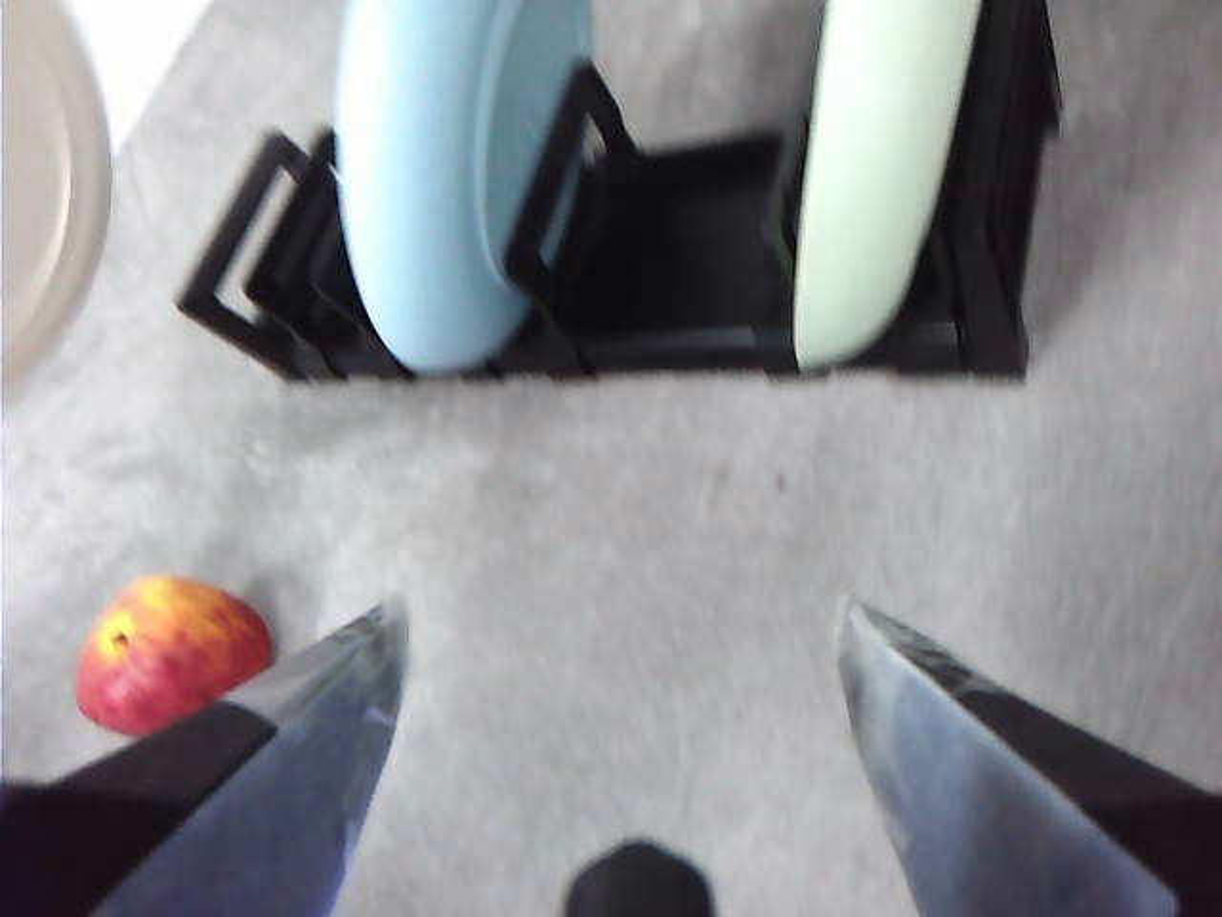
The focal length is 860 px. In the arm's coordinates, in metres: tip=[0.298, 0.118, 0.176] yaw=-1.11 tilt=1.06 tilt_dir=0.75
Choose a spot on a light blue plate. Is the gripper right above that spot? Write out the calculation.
Light blue plate: pixel (451, 85)
Where the gripper would land: (873, 837)
Offset right in the image ~ -0.058 m
Offset up in the image ~ 0.183 m
Image right, in the arm's axes = (cos(yaw), sin(yaw)) = (cos(-1.11), sin(-1.11)) = (0.445, -0.896)
Image up, in the arm's axes = (-sin(yaw), cos(yaw)) = (0.896, 0.445)
Move = offset right * image right + offset up * image up = -0.058 * (0.445, -0.896) + 0.183 * (0.896, 0.445) = (0.138, 0.133) m
Target = tip + move = (0.298, 0.118) + (0.138, 0.133) = (0.436, 0.251) m
Distance to move = sqrt(0.138**2 + 0.133**2) = 0.192 m
Lined up (within 0.02 m)? 0.192 >= 0.02, so no
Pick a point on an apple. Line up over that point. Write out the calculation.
Apple: pixel (176, 640)
Where the gripper would land: (873, 837)
Offset right in the image ~ -0.267 m
Offset up in the image ~ 0.089 m
Image right, in the arm's axes = (cos(yaw), sin(yaw)) = (cos(-1.11), sin(-1.11)) = (0.445, -0.896)
Image up, in the arm's axes = (-sin(yaw), cos(yaw)) = (0.896, 0.445)
Move = offset right * image right + offset up * image up = -0.267 * (0.445, -0.896) + 0.089 * (0.896, 0.445) = (-0.039, 0.279) m
Target = tip + move = (0.298, 0.118) + (-0.039, 0.279) = (0.259, 0.397) m
Distance to move = sqrt((-0.039)**2 + 0.279**2) = 0.282 m
Already lined up (within 0.02 m)? 0.282 >= 0.02, so no
